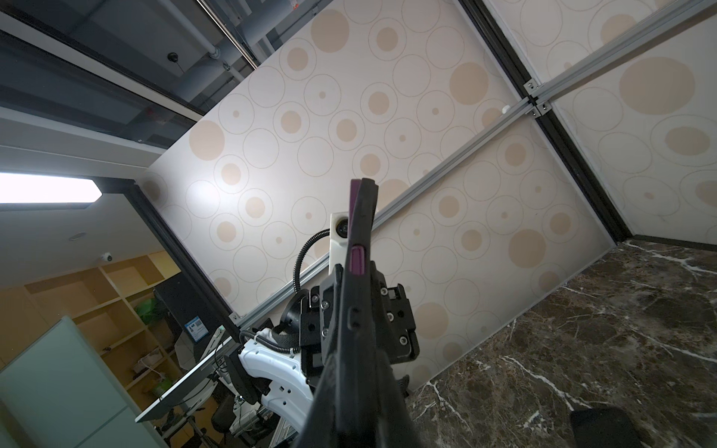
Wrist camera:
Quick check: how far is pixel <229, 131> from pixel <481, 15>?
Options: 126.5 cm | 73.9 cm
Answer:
73.9 cm
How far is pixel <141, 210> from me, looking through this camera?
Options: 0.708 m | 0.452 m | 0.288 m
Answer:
0.708 m
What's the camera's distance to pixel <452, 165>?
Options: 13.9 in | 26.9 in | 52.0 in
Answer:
26.9 in
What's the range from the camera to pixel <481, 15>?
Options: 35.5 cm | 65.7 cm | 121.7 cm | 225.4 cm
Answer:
65.7 cm
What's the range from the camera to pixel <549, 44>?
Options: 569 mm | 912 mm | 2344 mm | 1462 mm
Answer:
569 mm
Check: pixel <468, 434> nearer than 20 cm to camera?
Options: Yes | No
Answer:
No
